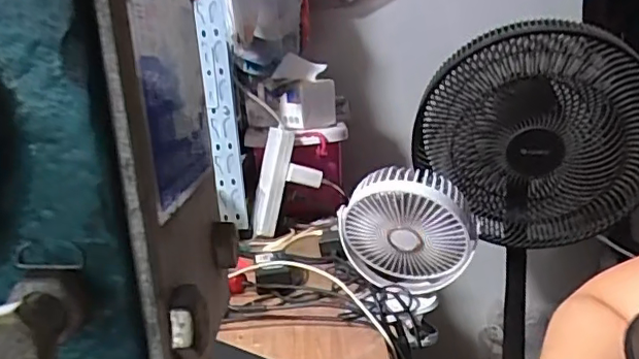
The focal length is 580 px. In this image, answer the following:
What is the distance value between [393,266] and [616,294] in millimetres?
393

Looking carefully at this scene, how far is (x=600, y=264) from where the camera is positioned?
57.02 inches

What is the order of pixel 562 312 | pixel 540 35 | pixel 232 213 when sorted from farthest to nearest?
pixel 232 213
pixel 540 35
pixel 562 312

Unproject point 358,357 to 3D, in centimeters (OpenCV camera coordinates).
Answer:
(4.0, 18.5, 60.4)

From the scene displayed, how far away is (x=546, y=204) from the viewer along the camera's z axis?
1045 mm

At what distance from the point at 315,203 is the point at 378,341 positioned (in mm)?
456

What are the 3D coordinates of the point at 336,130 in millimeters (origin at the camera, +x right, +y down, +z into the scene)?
(33, -95, 1125)

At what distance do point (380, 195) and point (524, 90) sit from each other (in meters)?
0.451

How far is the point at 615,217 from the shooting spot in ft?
3.379

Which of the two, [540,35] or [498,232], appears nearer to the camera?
[540,35]

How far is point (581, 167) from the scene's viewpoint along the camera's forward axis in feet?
3.193

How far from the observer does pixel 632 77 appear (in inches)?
34.84

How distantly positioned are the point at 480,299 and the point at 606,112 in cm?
66.7

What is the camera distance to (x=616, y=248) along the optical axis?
1.399m

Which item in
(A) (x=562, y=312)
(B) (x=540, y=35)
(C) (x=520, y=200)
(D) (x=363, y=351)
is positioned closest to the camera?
(A) (x=562, y=312)

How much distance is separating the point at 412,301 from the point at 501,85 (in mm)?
438

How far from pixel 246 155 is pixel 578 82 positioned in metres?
0.607

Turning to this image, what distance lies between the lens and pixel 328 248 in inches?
34.07

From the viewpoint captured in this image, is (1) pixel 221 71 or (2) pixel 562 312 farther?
(1) pixel 221 71

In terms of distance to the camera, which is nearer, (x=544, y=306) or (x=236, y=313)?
(x=236, y=313)

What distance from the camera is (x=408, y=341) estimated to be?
25.95 inches

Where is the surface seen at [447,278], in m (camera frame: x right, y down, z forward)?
(0.150, 0.115, 0.680)

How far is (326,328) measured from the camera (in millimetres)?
656
